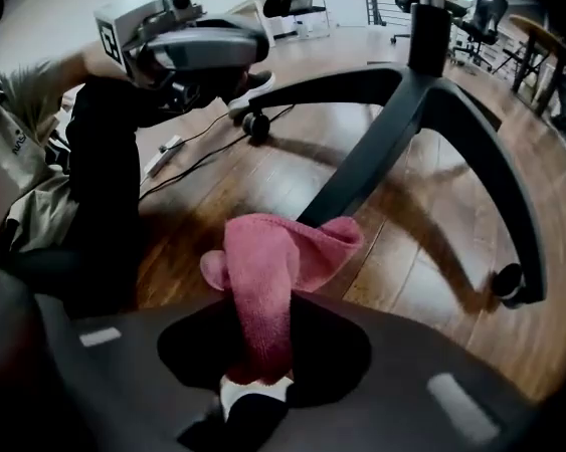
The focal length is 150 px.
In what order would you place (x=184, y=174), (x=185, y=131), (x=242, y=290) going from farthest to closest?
(x=185, y=131), (x=184, y=174), (x=242, y=290)

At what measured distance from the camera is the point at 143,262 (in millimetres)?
290

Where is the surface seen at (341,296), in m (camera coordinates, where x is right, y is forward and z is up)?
(0.079, 0.193, -0.096)

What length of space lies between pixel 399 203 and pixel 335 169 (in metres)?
0.13

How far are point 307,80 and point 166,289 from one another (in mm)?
465

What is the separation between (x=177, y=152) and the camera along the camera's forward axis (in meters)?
0.45

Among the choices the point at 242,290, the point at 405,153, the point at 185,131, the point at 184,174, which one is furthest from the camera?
the point at 185,131

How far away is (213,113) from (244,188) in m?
0.50

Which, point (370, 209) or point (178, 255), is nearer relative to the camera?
point (370, 209)

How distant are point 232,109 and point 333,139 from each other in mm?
342

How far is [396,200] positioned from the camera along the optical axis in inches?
8.75

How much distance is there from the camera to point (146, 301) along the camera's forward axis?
248 millimetres

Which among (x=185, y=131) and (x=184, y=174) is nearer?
(x=184, y=174)

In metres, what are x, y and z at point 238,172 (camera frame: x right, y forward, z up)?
(-0.101, 0.327, 0.124)

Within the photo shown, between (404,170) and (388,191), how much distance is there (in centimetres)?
6.7

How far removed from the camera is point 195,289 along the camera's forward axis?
240 mm

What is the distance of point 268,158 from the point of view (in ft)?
1.06

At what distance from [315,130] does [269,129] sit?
0.12 meters

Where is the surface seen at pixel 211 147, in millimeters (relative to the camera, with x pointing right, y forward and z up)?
(-216, 398, 241)

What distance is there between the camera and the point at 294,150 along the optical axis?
315 millimetres

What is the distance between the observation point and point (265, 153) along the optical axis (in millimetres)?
331

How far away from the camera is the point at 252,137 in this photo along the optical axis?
1.208ft
